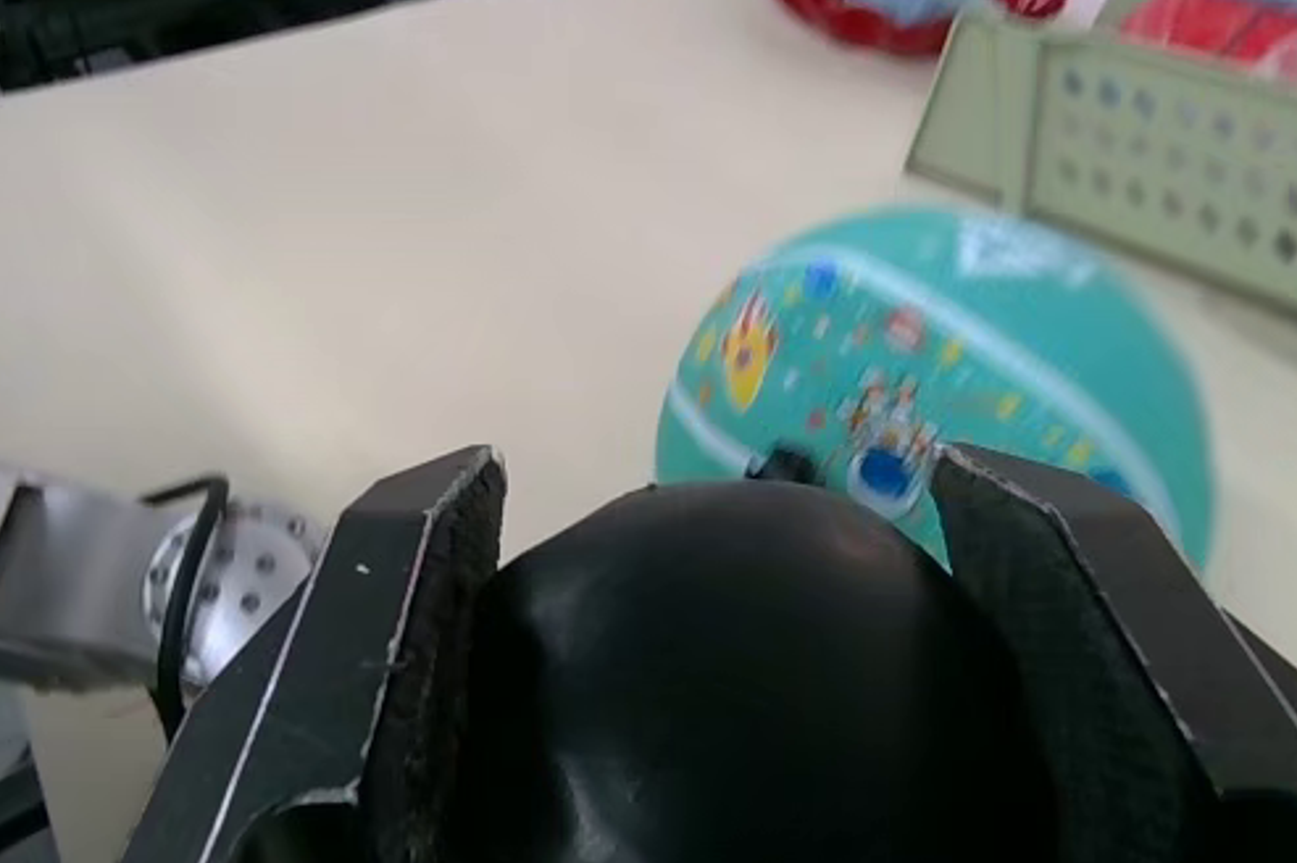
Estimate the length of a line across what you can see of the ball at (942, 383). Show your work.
Actual size ~ 15.1 cm
Edge pixels: (693, 338), (1206, 431)
Apparent size = sqrt((1206 - 693)**2 + (431 - 338)**2) = 521 px
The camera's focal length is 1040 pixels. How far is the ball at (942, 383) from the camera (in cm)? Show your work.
Depth = focal length * actual size / apparent size = 1040 * 15.1 / 521 = 30.1 cm
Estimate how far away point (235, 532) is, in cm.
31.1
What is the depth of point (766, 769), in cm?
6.9
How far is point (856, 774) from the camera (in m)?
0.07
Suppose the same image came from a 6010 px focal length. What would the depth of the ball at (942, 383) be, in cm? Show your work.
Depth = focal length * actual size / apparent size = 6010 * 15.1 / 521 = 174.2 cm
